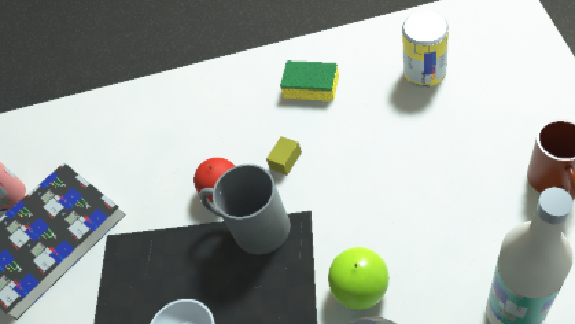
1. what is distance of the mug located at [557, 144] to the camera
87.1 cm
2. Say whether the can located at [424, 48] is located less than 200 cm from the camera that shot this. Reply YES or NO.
YES
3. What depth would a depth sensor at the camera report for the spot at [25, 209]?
100.3 cm
